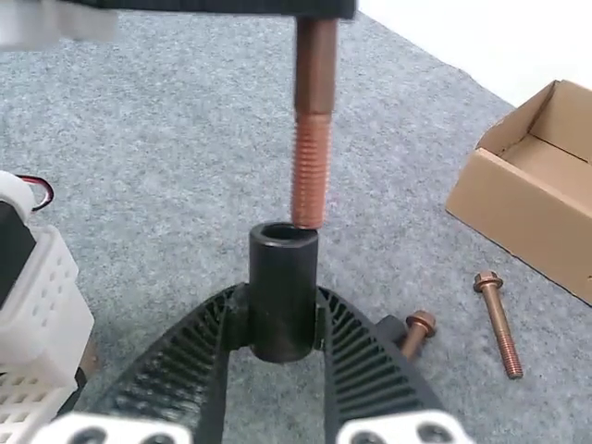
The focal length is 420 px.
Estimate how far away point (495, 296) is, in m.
0.298
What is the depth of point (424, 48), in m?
0.573
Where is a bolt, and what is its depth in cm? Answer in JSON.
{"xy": [312, 139], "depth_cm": 11.3}
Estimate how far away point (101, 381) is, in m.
0.239
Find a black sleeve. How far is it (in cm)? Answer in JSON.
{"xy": [283, 287], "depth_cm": 11.5}
